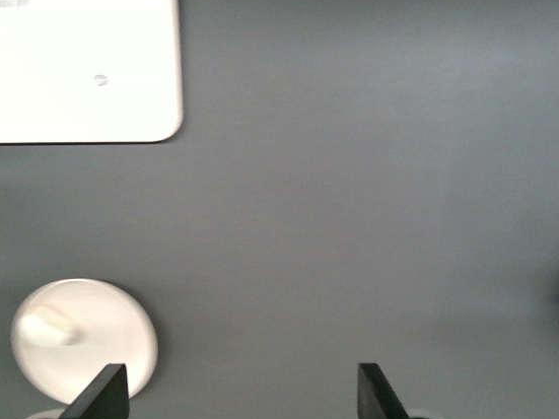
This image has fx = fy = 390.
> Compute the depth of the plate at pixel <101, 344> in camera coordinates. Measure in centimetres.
About 57.4 centimetres.
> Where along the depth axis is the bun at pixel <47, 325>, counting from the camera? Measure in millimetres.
About 534 millimetres.
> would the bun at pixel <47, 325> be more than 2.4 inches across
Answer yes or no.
Yes.
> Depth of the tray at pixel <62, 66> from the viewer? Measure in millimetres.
About 505 millimetres.
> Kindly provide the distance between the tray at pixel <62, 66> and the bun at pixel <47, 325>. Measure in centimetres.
About 34.5 centimetres.
